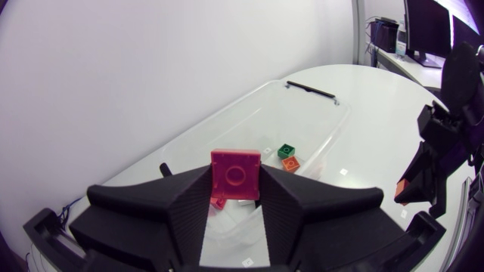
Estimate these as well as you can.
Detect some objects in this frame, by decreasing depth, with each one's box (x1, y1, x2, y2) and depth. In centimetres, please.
1. green plastic block: [278, 144, 295, 159], 38.9 cm
2. clear plastic storage box: [157, 81, 350, 267], 38.0 cm

